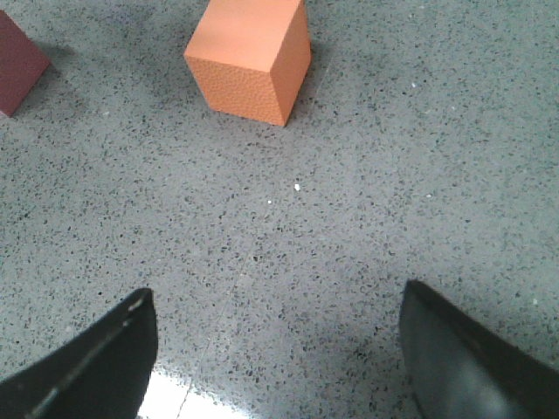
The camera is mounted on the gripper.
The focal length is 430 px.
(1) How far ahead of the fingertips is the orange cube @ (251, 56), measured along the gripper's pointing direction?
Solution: About 0.178 m along the axis.
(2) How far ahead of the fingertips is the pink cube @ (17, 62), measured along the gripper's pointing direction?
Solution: About 0.258 m along the axis.
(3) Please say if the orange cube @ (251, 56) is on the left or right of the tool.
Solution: Looks like left.
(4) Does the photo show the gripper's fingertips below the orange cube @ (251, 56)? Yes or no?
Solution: Yes.
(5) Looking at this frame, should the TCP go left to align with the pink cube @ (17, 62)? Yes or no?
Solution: Yes.
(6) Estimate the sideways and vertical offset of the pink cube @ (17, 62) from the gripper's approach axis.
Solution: The gripper should go 0.208 m to the left and 0.052 m up.
